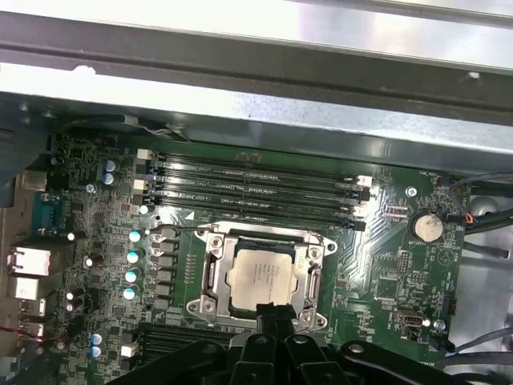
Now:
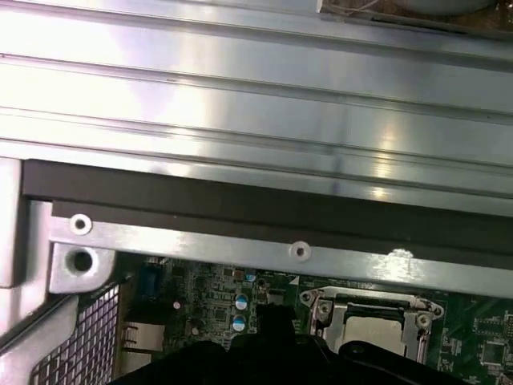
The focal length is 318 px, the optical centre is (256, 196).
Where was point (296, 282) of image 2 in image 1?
[191, 217]
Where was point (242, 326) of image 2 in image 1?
[136, 258]
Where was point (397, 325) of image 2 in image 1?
[288, 258]
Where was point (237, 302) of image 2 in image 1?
[131, 234]
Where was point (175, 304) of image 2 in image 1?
[70, 235]
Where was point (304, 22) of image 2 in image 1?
out of view
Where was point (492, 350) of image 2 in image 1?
[385, 286]
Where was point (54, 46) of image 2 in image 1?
out of view
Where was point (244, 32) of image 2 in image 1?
out of view
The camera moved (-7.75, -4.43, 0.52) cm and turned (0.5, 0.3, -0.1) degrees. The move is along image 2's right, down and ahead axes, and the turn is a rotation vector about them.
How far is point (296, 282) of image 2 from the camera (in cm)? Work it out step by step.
In image 1: (191, 217)
Lens distortion: small
With the camera's turn undone = (191, 217) rotated by (-0.5, -0.3, 0.1) degrees = (189, 220)
Parallax in x = 189 - 296 = -107 px
Pixels from centre = 189 - 256 = -67 px
Depth = (focal length * move right - pixels from centre * move ahead) / parallax = (318 * (-7.75) - (-67) * 0.52) / (-107) = (-2464.5 - (-34.84)) / (-107) = -2429.66 / (-107) = 22.7 cm
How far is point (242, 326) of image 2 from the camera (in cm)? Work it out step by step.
In image 1: (136, 258)
Lens distortion: small
With the camera's turn undone = (136, 258) rotated by (-0.5, -0.3, 0.1) degrees = (134, 261)
Parallax in x = 134 - 242 = -108 px
Pixels from centre = 134 - 256 = -122 px
Depth = (focal length * move right - pixels from centre * move ahead) / parallax = (318 * (-7.75) - (-122) * 0.52) / (-108) = (-2464.5 - (-63.44)) / (-108) = -2401.06 / (-108) = 22.2 cm
